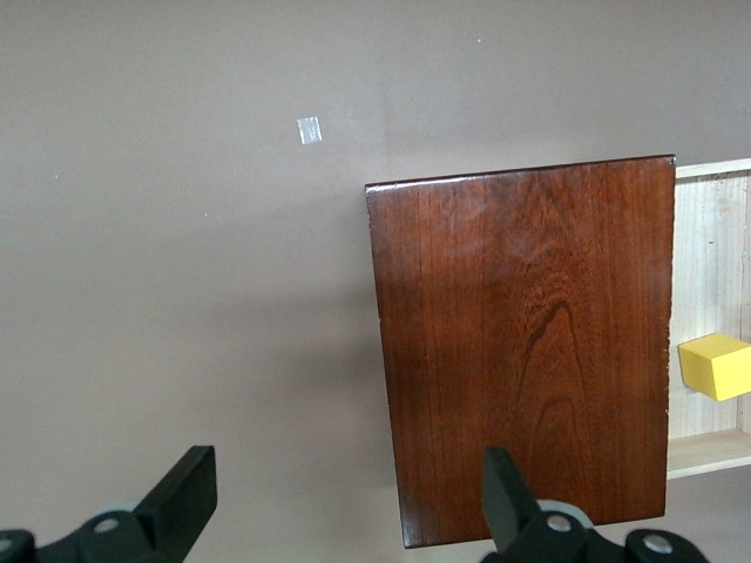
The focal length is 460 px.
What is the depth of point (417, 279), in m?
0.38
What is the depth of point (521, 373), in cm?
39.9
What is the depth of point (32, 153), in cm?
54.1
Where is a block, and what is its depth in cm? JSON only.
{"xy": [718, 367], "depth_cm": 46.2}
